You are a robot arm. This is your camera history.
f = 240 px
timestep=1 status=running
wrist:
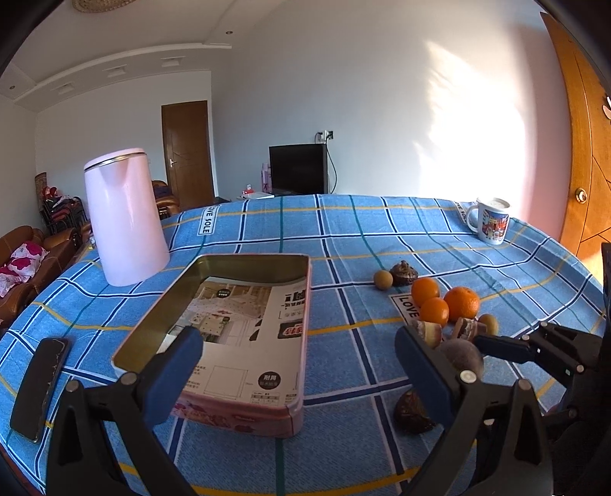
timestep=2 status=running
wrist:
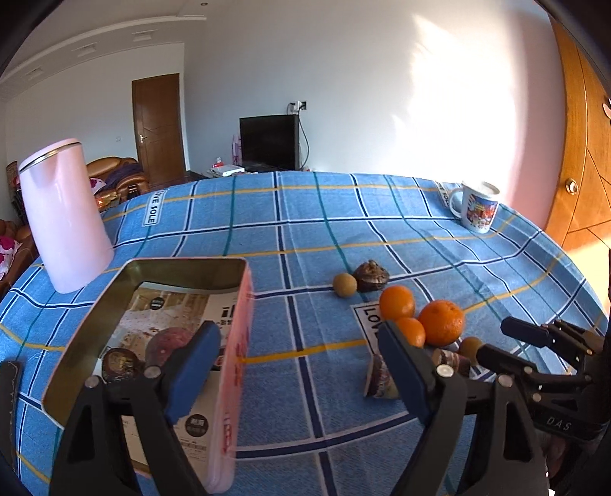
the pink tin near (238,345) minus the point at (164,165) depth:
-337.6 centimeters
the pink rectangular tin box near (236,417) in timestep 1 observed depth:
11.3 centimeters
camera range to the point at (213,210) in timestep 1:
48.1 centimeters
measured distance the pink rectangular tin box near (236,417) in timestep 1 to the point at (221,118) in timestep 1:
418.3 centimeters
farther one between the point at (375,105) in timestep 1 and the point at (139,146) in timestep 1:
the point at (139,146) in timestep 1
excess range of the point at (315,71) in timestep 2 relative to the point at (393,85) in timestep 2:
30.8 centimeters
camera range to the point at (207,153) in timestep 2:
306.6 centimeters
